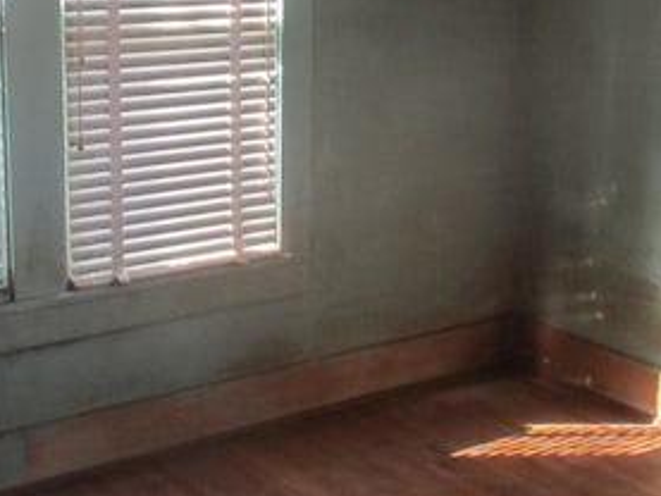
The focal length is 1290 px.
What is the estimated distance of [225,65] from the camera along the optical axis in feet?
13.4

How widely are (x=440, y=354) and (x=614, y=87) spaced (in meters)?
1.19

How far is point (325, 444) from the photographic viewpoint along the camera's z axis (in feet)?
14.2

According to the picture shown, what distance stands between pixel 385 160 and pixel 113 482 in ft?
4.77

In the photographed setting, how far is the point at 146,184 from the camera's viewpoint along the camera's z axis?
13.1 ft

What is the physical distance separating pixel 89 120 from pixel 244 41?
0.59 metres

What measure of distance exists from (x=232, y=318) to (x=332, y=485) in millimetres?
661

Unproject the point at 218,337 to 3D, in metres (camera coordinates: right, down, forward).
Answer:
(-0.37, 0.29, 4.30)

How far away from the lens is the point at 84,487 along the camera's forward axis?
13.2 feet

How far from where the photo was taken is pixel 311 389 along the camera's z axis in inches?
180

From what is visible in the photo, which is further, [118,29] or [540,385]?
[540,385]

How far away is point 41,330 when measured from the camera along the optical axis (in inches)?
153

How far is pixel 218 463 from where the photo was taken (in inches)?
164

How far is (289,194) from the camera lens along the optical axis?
4.32 meters

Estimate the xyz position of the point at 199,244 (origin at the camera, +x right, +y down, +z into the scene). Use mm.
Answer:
(-421, -13, 4163)

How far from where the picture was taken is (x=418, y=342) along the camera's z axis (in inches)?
190

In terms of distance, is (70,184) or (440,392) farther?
(440,392)

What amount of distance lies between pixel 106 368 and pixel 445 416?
4.07ft

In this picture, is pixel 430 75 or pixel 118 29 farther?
pixel 430 75

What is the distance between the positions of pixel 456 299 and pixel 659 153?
0.97 metres

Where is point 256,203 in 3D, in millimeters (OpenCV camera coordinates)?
(-243, -147, 4270)
